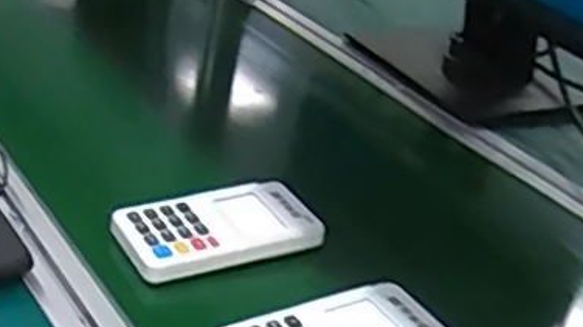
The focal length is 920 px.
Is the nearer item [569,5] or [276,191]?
[276,191]

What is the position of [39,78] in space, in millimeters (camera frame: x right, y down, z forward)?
(-348, -119, 1243)

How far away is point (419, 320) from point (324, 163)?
764 millimetres

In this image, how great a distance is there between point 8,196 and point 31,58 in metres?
0.660

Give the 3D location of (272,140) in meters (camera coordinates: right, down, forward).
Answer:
(-0.028, -0.033, 1.297)

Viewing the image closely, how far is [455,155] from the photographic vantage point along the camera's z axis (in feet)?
3.596

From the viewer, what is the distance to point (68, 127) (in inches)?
50.79

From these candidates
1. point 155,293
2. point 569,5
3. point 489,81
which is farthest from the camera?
point 489,81

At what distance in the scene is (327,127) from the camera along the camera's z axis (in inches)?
51.60

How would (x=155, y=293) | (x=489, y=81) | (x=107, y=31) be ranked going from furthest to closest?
1. (x=107, y=31)
2. (x=489, y=81)
3. (x=155, y=293)

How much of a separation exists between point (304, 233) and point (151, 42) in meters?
0.980

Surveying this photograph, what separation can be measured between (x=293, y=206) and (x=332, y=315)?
0.386ft

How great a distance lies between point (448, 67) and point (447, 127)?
0.140m

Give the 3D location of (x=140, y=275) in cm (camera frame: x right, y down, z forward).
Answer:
(-9.8, 7.3, 58.9)

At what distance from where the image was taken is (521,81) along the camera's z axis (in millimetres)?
987

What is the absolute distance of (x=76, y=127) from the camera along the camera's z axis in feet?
4.275

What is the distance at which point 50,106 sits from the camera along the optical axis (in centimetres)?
125.9

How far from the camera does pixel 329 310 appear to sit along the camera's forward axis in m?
0.571

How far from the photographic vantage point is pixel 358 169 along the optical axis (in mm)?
1345

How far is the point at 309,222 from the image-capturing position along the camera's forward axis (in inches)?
25.65

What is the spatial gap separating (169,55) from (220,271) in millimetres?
952

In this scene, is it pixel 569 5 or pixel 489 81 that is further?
pixel 489 81

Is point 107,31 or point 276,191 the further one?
point 107,31
